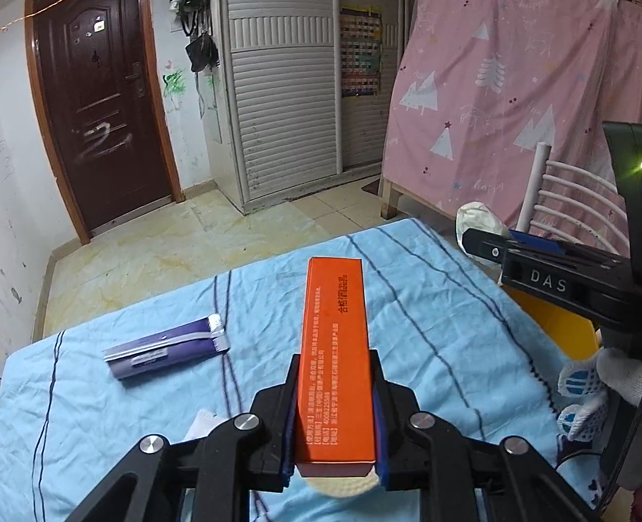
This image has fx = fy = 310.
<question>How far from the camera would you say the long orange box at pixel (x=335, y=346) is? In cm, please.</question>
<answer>Approximately 10.4 centimetres.</answer>
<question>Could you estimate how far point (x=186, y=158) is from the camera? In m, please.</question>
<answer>Approximately 2.119 metres.</answer>
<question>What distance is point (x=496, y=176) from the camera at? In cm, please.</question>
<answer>Approximately 117.9 centimetres.</answer>
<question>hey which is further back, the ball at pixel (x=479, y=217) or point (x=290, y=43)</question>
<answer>Point (x=290, y=43).</answer>
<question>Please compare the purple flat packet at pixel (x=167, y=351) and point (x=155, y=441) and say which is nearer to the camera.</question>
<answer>Point (x=155, y=441).</answer>
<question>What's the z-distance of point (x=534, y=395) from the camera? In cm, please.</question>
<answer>Approximately 19.2 centimetres.</answer>
